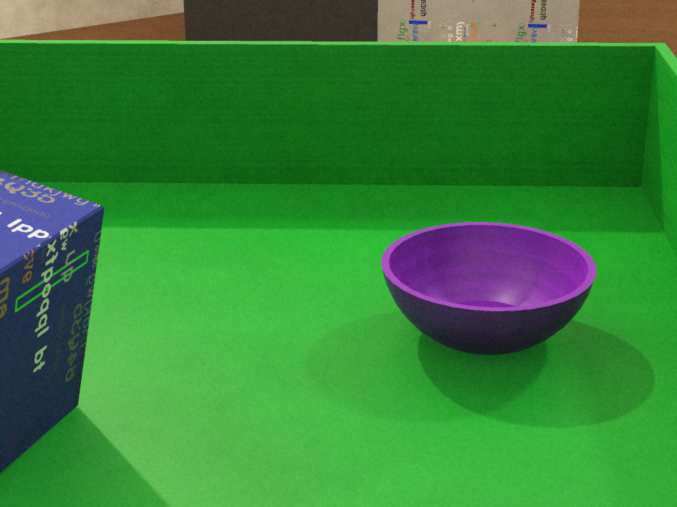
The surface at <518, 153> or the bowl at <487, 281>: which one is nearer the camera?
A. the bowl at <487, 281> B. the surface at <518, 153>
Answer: A.
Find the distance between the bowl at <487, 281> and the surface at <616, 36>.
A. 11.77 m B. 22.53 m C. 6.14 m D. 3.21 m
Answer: D.
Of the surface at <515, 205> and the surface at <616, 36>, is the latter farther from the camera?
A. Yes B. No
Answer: A.
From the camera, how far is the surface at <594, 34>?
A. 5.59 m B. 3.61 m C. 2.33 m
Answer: B.
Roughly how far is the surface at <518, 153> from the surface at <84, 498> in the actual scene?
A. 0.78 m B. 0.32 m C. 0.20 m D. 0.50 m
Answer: B.
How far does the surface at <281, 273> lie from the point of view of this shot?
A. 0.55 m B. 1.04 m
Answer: A.
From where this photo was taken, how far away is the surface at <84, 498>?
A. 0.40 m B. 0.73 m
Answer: A.
